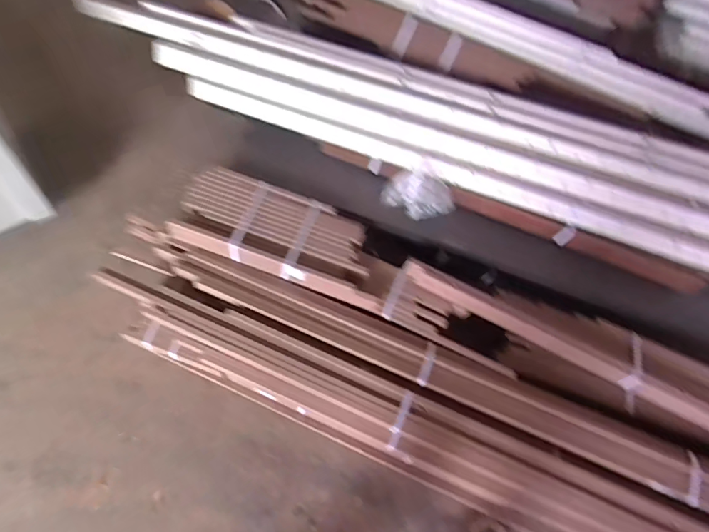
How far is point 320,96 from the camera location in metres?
1.562

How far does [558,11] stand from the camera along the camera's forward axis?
219.7 cm

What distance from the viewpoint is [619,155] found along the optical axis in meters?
1.587

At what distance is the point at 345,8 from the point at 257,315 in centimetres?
111.5

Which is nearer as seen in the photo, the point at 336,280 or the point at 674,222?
the point at 336,280

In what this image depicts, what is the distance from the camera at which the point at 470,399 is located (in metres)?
1.348

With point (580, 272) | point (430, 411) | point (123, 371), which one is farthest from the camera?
point (580, 272)

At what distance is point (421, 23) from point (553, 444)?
1.376m

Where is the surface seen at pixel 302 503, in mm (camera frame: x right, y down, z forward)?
(-162, 723, 1392)

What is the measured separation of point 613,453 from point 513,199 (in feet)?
2.504

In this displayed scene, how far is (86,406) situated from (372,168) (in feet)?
3.949

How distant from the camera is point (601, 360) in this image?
142.8 centimetres

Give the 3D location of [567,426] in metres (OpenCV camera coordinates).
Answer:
(0.563, 0.439, 1.351)

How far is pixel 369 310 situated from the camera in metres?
1.395

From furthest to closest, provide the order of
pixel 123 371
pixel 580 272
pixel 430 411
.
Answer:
pixel 580 272 → pixel 123 371 → pixel 430 411

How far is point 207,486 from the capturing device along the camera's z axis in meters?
1.353

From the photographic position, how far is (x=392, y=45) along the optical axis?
1.748m

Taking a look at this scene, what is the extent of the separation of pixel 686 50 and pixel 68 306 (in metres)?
2.488

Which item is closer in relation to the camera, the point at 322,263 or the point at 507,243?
the point at 322,263

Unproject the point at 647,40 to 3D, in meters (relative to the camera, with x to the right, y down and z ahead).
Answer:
(1.156, -0.901, 2.158)

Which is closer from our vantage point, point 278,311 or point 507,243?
point 278,311

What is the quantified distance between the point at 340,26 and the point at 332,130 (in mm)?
438

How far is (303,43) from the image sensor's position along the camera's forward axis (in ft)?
5.153
